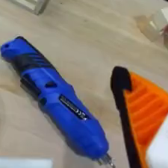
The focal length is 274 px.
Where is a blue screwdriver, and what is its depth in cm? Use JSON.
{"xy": [55, 101], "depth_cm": 36.4}
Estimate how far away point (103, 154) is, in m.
0.355
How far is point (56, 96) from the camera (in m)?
0.366
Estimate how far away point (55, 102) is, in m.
0.363
